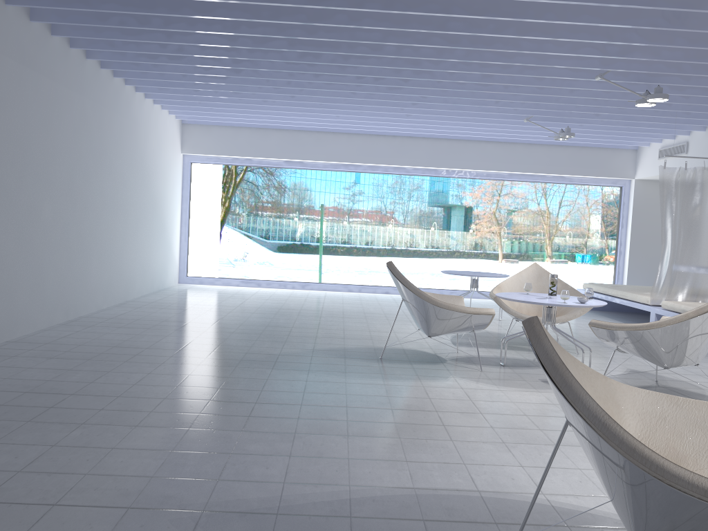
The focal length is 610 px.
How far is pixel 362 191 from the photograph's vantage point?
11.2 m

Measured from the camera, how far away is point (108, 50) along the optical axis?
17.9ft

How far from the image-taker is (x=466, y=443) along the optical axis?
9.51 feet

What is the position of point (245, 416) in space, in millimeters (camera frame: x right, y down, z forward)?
(-552, 771, 3129)

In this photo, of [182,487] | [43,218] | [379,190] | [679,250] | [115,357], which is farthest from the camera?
[379,190]

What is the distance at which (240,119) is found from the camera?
894 centimetres

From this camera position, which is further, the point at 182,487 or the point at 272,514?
the point at 182,487

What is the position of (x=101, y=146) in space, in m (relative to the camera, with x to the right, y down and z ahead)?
(-2.58, -1.21, 6.25)

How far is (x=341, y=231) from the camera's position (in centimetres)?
1123

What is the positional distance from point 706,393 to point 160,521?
146 inches

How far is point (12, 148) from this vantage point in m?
4.57

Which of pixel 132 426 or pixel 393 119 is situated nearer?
pixel 132 426

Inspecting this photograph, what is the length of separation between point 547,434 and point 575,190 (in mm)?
9033

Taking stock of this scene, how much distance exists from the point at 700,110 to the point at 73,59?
6.37 m

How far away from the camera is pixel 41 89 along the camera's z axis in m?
4.96

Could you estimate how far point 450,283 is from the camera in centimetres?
1133

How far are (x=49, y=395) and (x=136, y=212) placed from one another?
14.6ft

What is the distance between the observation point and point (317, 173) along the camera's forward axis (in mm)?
11162

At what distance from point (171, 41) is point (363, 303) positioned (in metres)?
4.25

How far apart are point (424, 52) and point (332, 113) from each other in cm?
292

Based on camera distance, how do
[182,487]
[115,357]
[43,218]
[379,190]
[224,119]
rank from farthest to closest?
1. [379,190]
2. [224,119]
3. [43,218]
4. [115,357]
5. [182,487]

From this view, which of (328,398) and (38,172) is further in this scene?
(38,172)

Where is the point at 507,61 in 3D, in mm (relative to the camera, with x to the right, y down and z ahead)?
(1294, -1720, 5180)
